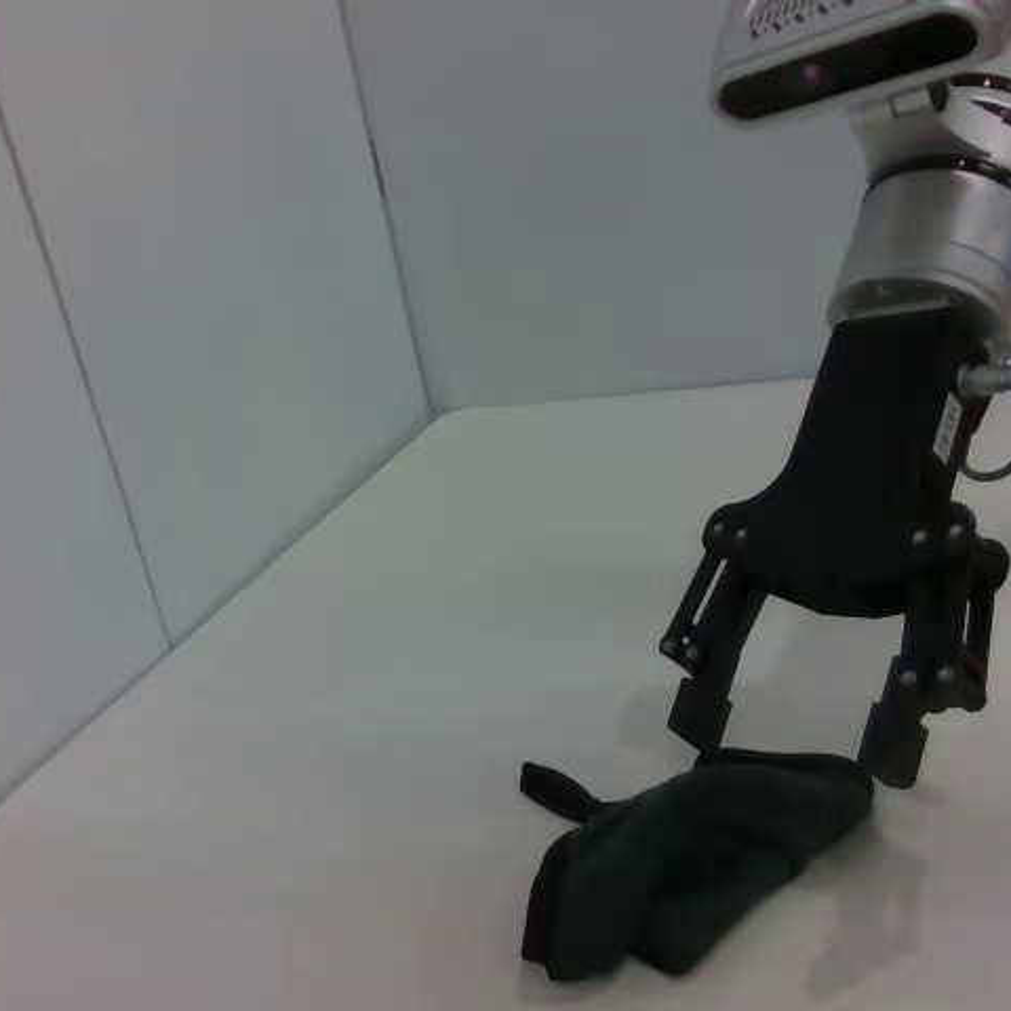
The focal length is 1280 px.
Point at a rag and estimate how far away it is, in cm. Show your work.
Position in the image: (672, 862)
Edge pixels: (692, 768), (701, 960)
Size in pixels = sqrt((701 - 692)^2 + (960 - 768)^2) = 192 px
Actual size ≈ 6.0 cm
Distance = focal length * actual size / size in pixels = 1280 * 6.0 / 192 = 40.0 cm
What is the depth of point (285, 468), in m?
0.847
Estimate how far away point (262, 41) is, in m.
0.825
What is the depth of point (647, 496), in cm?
79.8
